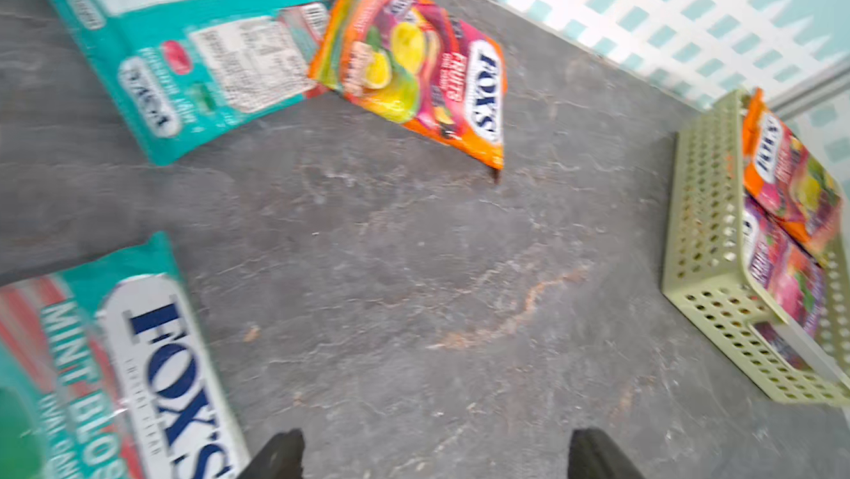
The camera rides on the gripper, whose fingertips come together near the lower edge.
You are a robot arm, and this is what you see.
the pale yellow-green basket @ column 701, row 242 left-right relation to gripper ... Right
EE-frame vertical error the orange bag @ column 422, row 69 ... 1.3 inches up
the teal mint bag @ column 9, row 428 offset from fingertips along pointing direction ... 1.7 inches
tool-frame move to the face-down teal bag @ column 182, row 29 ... 5.4 inches to the left / 2.6 inches up / 7.6 inches forward
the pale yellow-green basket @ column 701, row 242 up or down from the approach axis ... Down
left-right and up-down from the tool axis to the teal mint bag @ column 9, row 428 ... 6.0 inches to the left / 1.8 inches down
